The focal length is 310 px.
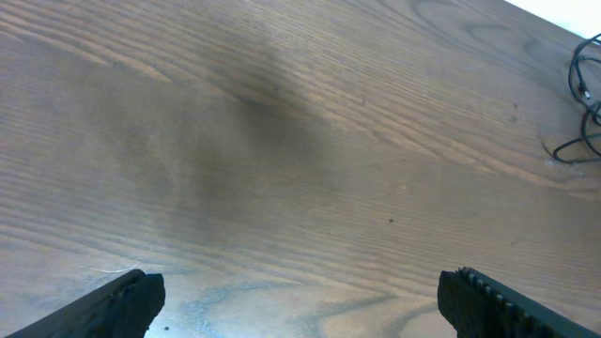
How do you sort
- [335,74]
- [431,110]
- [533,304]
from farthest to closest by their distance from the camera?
[431,110] > [335,74] > [533,304]

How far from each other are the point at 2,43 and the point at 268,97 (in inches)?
9.89

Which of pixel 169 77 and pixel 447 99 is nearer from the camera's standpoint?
pixel 169 77

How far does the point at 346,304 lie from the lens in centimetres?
32.2

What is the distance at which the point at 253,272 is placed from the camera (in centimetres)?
30.1

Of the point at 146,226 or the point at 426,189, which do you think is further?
the point at 426,189

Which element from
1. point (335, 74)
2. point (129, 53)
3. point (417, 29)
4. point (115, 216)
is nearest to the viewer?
point (115, 216)

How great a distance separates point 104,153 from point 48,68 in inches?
3.91

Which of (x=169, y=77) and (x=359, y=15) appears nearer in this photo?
(x=169, y=77)

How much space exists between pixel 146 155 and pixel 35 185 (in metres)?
0.091

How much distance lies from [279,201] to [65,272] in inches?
7.75

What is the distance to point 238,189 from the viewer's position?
31.6 cm

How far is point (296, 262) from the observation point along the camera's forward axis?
1.039 feet

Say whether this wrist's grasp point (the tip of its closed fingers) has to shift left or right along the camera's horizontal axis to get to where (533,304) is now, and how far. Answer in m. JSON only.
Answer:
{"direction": "right", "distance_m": 0.052}

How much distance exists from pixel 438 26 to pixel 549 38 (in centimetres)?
27.0

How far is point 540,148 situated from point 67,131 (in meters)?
0.631

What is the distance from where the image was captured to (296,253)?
0.319m

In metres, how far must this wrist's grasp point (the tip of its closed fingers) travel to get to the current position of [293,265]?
0.229

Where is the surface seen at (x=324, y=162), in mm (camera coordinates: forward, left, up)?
(355, -24, 9)

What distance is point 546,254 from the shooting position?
1.407 feet

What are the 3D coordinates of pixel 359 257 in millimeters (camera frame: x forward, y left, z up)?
(340, -62, -98)

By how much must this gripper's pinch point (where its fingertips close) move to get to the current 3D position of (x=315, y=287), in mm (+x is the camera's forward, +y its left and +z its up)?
(221, -14, -89)

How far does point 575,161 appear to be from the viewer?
0.501 meters

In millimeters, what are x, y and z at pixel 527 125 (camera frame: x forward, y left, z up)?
(485, -360, 72)

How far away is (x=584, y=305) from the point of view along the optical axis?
0.427 metres

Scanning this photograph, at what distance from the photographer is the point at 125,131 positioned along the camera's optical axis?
295 mm

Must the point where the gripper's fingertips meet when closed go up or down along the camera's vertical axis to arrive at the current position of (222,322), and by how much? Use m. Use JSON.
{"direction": "down", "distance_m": 0.108}
